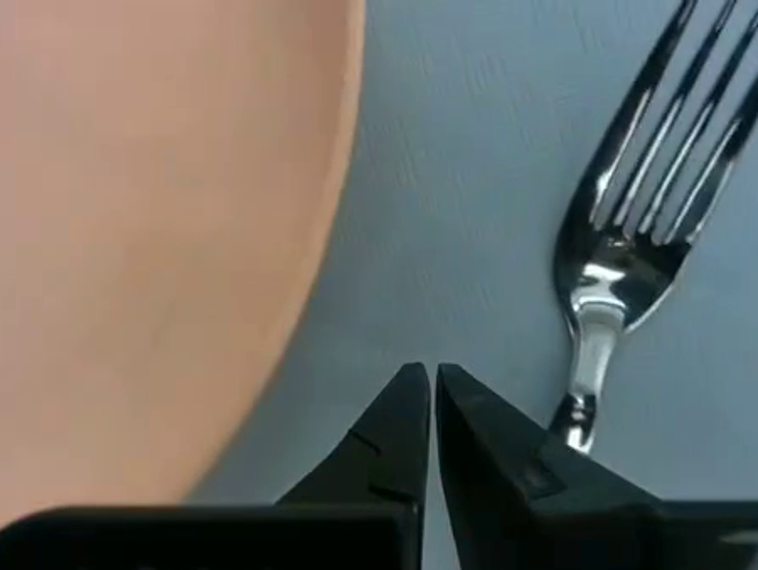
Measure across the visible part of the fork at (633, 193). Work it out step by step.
True span ≈ 3.0 cm
Edge pixels: (587, 170), (701, 228)
Span in the image = √((701 - 587)² + (228 - 170)²) = 128 px
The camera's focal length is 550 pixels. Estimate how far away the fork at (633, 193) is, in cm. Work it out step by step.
Distance = focal length · true span / span in the image = 550 · 3.0 / 128 = 12.9 cm
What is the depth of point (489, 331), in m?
0.134
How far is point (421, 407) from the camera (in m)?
0.084
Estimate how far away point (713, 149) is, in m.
0.125
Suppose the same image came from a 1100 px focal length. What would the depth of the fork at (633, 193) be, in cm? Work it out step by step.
Distance = focal length · true span / span in the image = 1100 · 3.0 / 128 = 25.8 cm
